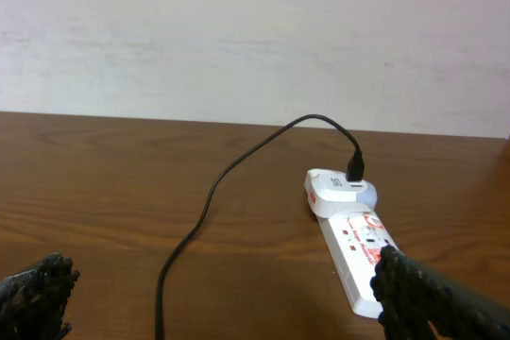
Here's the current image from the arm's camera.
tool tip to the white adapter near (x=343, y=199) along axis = 8.5 inches
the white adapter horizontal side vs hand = right
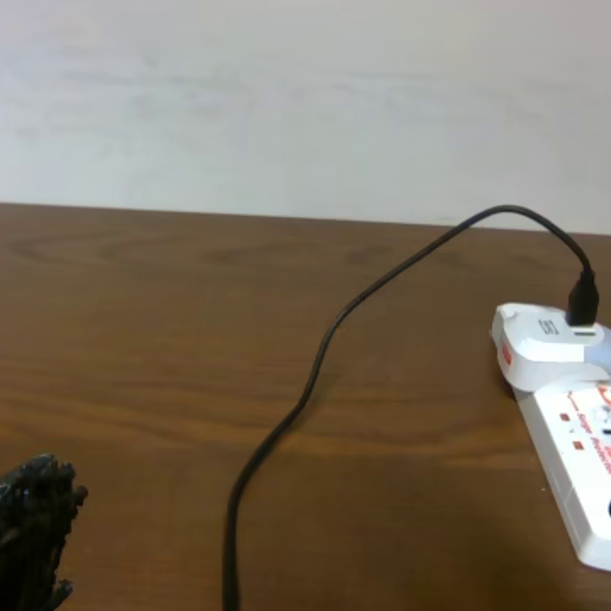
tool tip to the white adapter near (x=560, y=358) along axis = 8.5 inches
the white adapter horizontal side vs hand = right
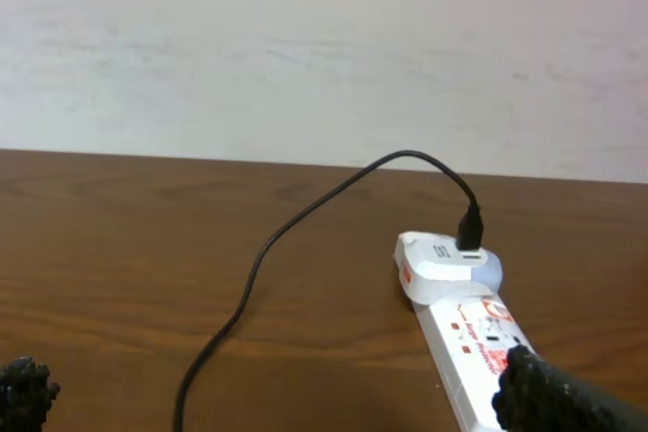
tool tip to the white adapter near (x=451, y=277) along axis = 8.5 inches
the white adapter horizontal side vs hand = right
